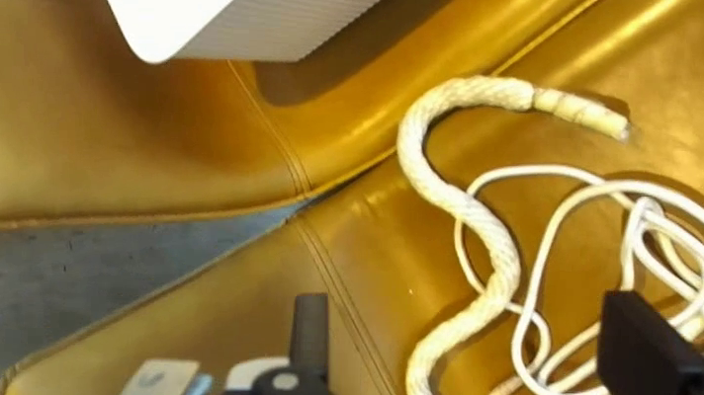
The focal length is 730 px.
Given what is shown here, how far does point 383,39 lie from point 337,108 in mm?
59

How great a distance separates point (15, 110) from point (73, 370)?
0.160m

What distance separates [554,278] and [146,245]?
0.460 meters

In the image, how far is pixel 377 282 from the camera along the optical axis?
545mm

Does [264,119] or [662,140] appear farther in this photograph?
[264,119]

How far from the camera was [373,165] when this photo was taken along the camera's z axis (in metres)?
0.550

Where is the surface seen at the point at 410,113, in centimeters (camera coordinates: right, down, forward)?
(4.1, -5.9, 51.9)

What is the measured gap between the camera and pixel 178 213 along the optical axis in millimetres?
479

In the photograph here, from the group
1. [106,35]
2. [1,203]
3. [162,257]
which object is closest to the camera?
[1,203]

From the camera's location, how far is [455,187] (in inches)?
20.66

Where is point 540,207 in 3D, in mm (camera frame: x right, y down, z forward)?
(129, 8, 500)

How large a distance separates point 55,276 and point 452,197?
389 millimetres

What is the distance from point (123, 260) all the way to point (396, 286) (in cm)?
33.9

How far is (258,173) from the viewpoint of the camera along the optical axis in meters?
0.528

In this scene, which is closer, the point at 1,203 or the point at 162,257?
the point at 1,203

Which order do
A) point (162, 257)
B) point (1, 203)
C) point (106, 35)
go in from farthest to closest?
point (162, 257)
point (106, 35)
point (1, 203)

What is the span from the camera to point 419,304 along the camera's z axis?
21.26 inches

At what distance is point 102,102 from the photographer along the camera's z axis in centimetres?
48.6

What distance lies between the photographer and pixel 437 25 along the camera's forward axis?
522 millimetres

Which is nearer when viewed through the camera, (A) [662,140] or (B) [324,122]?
(A) [662,140]

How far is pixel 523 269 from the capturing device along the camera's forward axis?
508 mm

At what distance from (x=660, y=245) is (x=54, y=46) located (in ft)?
1.372

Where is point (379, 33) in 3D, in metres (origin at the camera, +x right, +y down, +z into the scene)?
(0.020, -0.120, 0.542)
